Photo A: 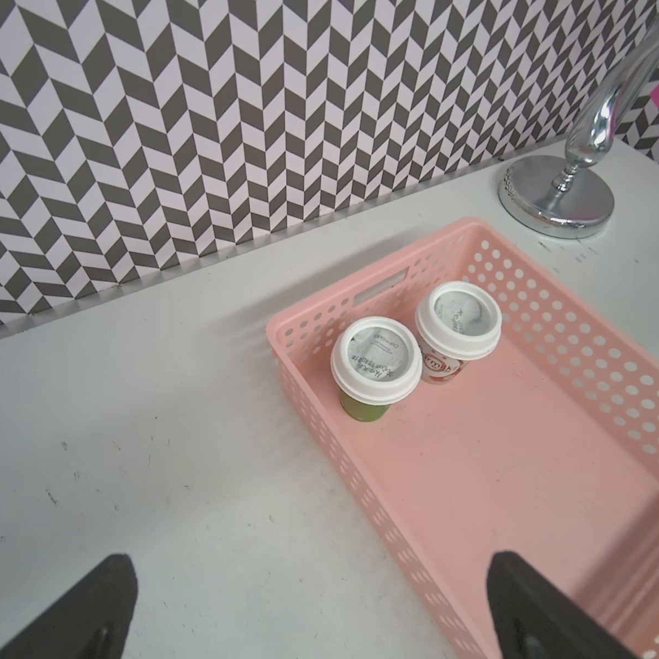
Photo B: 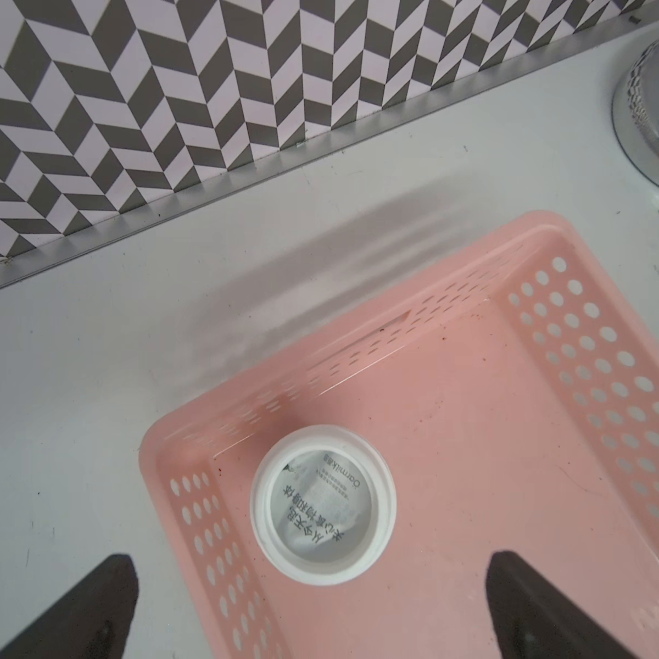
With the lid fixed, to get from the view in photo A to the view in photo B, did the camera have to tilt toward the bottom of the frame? no
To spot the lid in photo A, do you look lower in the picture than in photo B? no
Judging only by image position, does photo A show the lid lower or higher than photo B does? higher
